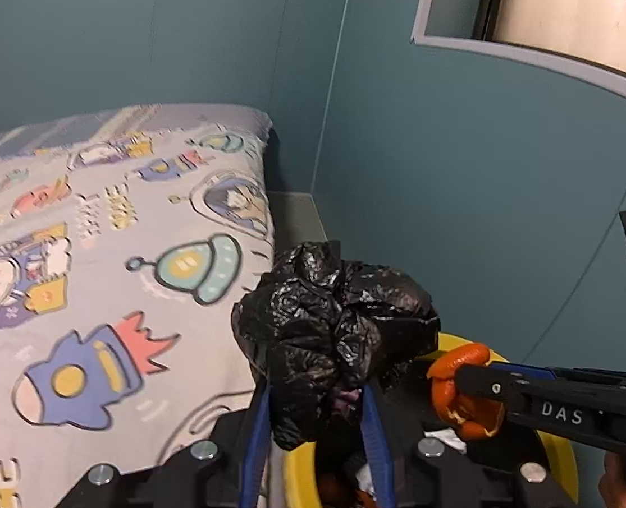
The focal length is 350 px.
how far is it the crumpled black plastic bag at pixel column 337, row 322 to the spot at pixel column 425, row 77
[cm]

78.1 centimetres or so.

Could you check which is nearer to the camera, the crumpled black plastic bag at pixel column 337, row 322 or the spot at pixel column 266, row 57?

It looks like the crumpled black plastic bag at pixel column 337, row 322 is nearer.

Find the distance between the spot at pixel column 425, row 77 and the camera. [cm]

It's 70.4 centimetres away.

